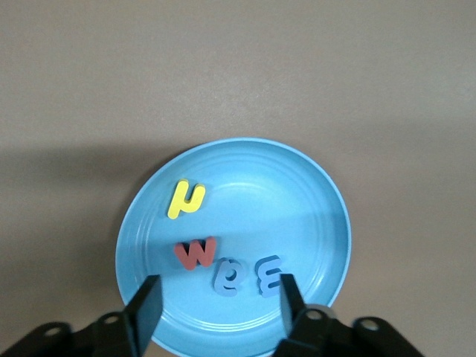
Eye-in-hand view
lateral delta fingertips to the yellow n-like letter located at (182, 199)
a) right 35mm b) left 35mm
b)
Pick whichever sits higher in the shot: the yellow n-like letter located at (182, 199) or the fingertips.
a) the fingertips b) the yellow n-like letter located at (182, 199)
b)
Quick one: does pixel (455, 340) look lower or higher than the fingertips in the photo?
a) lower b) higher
a)
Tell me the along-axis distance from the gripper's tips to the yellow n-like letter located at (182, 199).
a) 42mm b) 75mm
b)
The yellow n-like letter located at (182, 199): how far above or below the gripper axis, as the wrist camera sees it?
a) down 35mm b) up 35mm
b)
